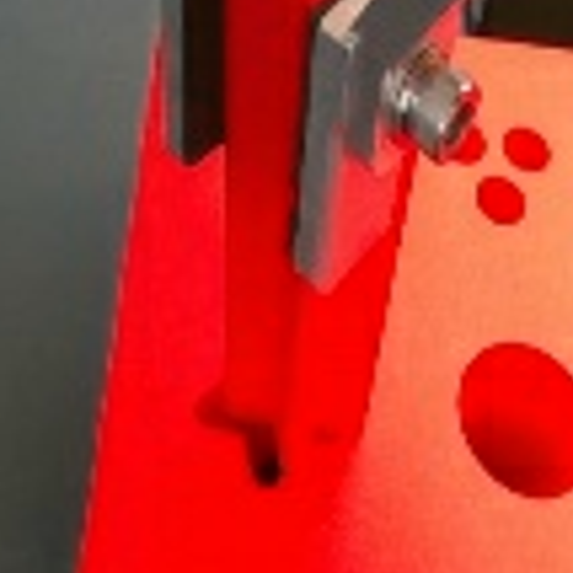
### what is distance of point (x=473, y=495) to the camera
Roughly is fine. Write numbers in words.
two hundred nine millimetres

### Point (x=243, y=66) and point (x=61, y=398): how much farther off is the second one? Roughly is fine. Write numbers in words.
one hundred twenty-four millimetres

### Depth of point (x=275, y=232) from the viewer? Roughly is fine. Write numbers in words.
one hundred fifty-nine millimetres

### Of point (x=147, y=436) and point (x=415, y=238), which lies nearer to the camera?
point (x=147, y=436)

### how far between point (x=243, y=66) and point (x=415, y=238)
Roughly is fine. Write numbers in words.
one hundred fifteen millimetres

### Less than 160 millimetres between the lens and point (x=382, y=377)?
no

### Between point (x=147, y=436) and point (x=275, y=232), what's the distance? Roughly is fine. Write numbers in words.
sixty-eight millimetres

